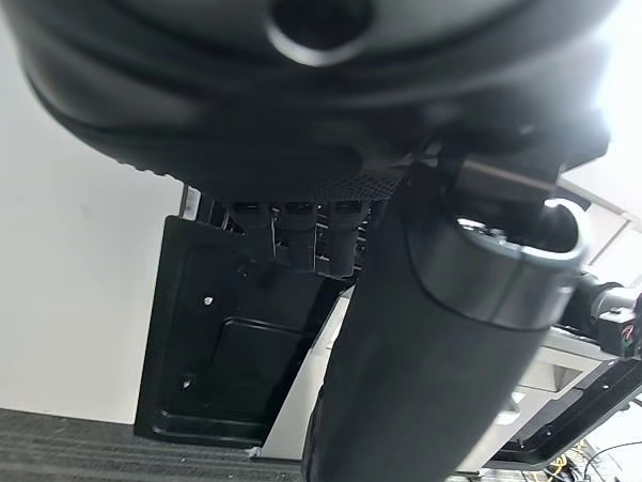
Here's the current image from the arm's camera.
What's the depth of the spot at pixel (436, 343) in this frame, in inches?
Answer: 2.3 inches
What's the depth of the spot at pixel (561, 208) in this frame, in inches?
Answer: 2.3 inches
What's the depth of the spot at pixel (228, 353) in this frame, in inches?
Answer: 11.3 inches
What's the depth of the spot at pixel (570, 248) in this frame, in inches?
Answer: 2.1 inches
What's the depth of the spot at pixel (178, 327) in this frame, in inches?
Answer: 10.9 inches
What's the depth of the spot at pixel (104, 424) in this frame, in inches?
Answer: 24.5 inches
